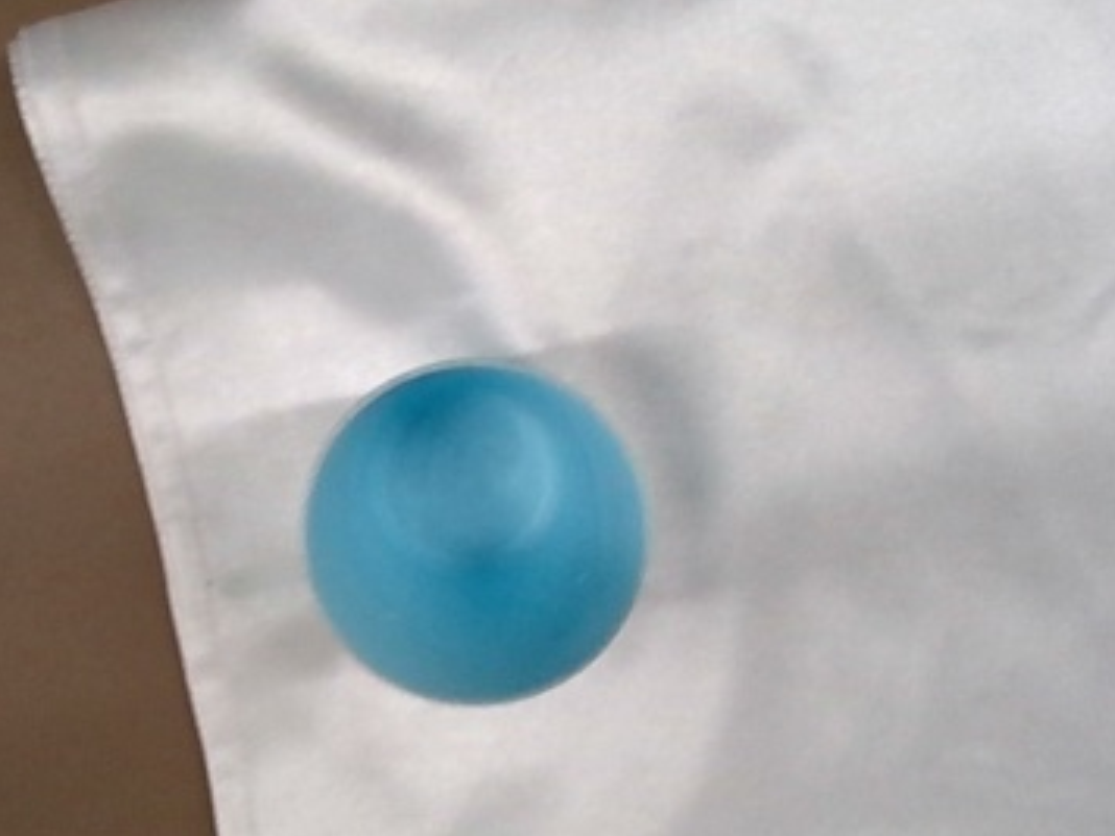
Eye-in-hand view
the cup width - 7 centimetres
